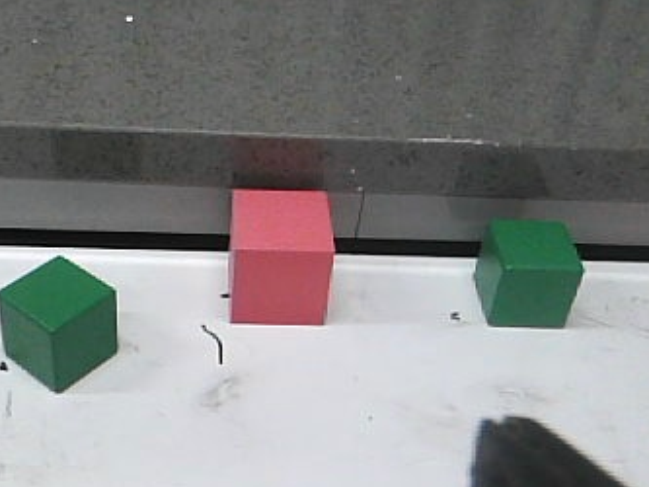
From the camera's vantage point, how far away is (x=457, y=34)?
2.350 ft

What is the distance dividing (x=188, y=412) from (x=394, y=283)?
0.575 ft

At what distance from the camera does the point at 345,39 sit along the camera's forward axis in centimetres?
69.4

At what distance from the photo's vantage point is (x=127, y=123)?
580 millimetres

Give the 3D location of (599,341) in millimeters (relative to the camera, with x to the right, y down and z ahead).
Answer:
(168, 61, 610)

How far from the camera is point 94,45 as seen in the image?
65.2 centimetres

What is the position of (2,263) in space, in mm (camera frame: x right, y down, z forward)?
(-209, 13, 607)

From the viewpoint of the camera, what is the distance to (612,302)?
641mm

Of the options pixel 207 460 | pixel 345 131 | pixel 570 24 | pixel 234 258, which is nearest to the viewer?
pixel 207 460

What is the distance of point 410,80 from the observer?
2.145 feet

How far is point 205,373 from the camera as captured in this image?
55.2cm

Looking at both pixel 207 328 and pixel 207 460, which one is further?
pixel 207 328

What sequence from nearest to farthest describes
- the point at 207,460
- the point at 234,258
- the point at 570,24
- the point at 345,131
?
the point at 207,460
the point at 234,258
the point at 345,131
the point at 570,24

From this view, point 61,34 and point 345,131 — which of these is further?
point 61,34

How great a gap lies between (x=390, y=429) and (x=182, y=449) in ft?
0.38

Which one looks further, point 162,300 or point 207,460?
point 162,300

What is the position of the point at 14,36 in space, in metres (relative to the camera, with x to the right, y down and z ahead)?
(-0.215, -0.145, 0.652)

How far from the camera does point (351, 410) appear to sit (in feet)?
1.78

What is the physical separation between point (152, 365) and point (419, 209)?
20.5 cm

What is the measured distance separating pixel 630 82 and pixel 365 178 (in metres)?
0.20

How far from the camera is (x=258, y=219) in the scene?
0.57 metres

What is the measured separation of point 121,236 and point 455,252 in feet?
0.74

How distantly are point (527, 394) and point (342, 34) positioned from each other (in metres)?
0.29
